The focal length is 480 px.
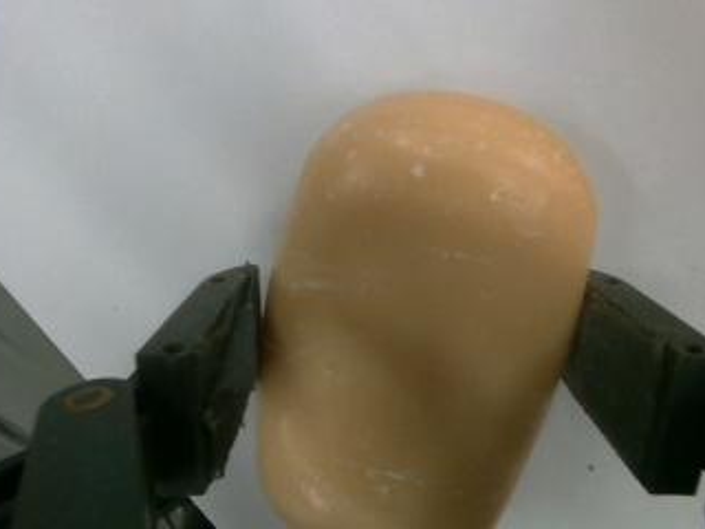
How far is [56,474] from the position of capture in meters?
0.054

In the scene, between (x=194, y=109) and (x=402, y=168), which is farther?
(x=194, y=109)

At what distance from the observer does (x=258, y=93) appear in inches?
3.81

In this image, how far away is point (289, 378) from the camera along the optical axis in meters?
0.092

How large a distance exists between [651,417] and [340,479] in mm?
55

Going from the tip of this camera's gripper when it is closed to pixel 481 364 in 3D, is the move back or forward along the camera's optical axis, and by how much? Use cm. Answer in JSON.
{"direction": "back", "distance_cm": 2.7}

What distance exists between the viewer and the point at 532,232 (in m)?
0.078

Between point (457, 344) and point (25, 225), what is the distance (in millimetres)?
100

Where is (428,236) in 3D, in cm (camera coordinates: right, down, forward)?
(1.3, -0.5, 8.0)

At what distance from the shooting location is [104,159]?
0.341 feet

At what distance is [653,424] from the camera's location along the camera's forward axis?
68 mm

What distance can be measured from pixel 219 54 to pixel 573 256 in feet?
0.254

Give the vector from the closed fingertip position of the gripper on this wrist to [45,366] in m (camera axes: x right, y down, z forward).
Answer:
(-0.136, 0.033, 0.083)

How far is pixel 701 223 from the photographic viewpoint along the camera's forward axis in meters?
0.094

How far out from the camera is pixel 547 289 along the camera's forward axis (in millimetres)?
81

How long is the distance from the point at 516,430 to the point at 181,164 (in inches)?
3.40

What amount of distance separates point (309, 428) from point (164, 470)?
0.029 metres

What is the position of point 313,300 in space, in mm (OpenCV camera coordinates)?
(-7, 7, 87)

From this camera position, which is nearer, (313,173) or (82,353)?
(313,173)

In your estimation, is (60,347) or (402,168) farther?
(60,347)

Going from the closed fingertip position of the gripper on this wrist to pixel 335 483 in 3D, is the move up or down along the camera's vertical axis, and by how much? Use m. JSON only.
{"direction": "down", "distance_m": 0.034}

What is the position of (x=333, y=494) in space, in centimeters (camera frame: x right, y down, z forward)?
(-0.4, 4.5, 9.3)

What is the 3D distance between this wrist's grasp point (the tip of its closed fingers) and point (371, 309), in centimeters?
2.8

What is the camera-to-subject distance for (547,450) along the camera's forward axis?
10.5 cm

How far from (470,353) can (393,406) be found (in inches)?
0.69
